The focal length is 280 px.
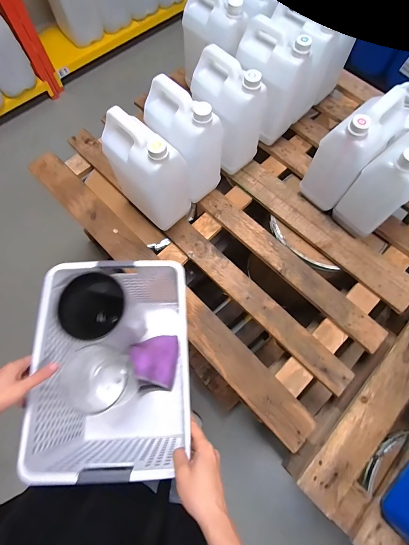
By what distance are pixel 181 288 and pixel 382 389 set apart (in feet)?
1.872

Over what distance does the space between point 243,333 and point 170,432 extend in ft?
2.266

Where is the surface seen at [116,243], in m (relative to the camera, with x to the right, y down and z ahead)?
(-0.259, -0.085, 0.823)

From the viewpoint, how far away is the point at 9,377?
16.44 inches

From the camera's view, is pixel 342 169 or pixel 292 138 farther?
pixel 292 138

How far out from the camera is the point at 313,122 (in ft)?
3.256

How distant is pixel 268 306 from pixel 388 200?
38.3 cm

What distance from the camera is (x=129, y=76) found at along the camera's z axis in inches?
81.12

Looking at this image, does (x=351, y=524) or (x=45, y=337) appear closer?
(x=45, y=337)

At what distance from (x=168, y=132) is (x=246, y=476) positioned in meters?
1.404

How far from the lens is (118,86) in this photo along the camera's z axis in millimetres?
2070

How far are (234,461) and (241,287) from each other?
958mm

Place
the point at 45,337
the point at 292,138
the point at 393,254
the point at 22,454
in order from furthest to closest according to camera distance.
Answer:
the point at 292,138 → the point at 393,254 → the point at 45,337 → the point at 22,454

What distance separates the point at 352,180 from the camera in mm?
706

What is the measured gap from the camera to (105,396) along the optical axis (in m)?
0.632

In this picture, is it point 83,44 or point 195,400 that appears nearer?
point 195,400

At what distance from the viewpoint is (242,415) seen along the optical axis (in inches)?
51.17

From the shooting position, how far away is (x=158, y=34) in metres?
2.042

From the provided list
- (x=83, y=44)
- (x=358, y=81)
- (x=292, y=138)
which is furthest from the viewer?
(x=83, y=44)

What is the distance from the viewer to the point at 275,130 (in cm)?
89.5

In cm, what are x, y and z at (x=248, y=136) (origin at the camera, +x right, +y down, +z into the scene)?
(12.9, -39.5, 81.1)

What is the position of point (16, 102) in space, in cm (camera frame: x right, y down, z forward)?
(-118.4, -106.9, 175.9)

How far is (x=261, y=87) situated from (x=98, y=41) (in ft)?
6.501
